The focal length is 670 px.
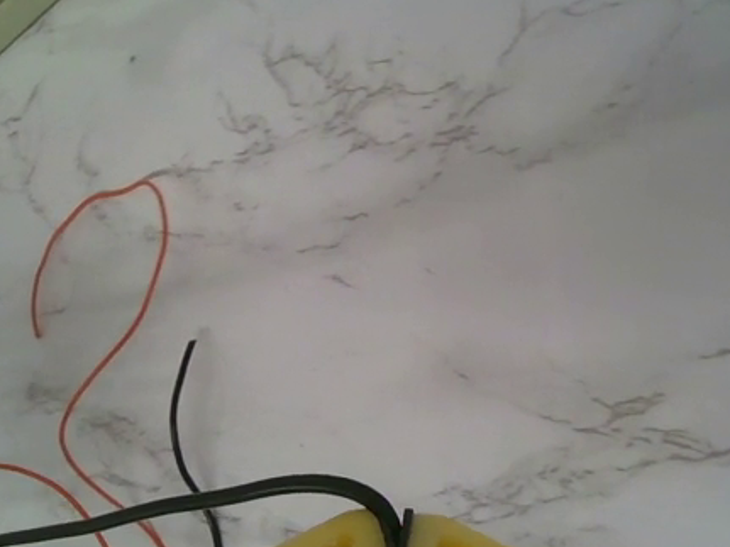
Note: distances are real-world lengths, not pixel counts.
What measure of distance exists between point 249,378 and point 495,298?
0.094 m

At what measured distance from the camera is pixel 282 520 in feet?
0.745

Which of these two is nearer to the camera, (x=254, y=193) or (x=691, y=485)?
(x=691, y=485)

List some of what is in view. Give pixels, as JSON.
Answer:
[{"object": "black cable", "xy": [190, 505]}]

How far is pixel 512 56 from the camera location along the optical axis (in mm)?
195

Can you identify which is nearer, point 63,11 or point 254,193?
point 254,193

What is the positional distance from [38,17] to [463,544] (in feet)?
1.006

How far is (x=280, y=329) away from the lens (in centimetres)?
23.1

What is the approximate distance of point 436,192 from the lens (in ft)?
0.673

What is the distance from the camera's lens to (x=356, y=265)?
0.217m

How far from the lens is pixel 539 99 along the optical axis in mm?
191

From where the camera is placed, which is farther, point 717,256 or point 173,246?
point 173,246

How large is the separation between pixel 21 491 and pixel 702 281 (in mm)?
287

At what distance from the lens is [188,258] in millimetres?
253

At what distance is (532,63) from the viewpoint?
0.630 feet

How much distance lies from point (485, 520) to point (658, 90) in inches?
5.08

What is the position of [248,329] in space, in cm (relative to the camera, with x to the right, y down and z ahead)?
(-4.1, 2.0, 23.8)

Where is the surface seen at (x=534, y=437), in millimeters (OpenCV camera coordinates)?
(48, 47, 186)
